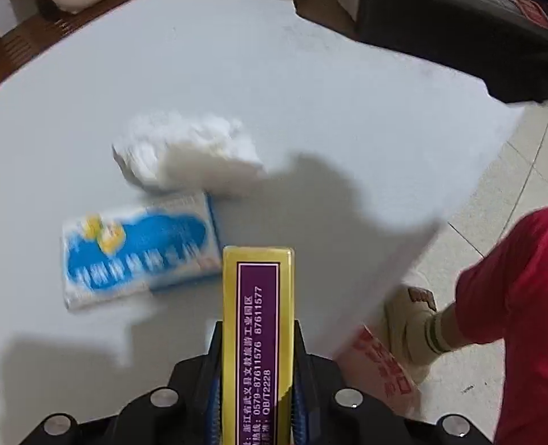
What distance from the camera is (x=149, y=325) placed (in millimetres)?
219

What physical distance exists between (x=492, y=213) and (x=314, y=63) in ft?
2.677

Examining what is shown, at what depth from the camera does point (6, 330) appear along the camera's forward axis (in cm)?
20.7

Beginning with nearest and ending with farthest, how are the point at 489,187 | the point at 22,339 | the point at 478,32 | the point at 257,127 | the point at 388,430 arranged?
the point at 388,430
the point at 478,32
the point at 22,339
the point at 257,127
the point at 489,187

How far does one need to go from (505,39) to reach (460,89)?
0.313 metres

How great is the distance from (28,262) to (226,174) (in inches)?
7.04

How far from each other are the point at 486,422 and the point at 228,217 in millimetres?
811

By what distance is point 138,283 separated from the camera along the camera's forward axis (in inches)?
8.67

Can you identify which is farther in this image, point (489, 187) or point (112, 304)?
point (489, 187)

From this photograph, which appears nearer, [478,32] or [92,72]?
[478,32]

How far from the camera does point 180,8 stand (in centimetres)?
40.0

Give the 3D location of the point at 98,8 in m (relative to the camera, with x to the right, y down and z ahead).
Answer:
(-0.514, -0.657, 0.815)

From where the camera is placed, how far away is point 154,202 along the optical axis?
0.241 meters

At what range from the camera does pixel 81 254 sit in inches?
8.79

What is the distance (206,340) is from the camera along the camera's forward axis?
8.53 inches

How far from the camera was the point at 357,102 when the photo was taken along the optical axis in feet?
1.039

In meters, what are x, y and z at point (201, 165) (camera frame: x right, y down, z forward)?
(-0.052, -0.042, 0.250)

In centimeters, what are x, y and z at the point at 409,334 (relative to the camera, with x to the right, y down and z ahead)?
(27.3, 21.9, 63.9)

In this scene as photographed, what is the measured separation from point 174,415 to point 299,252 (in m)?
0.184

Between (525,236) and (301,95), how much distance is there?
0.339 metres

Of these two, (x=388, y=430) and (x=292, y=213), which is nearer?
(x=388, y=430)

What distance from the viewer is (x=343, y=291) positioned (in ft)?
0.781

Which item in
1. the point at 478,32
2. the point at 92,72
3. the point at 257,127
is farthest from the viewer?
the point at 92,72
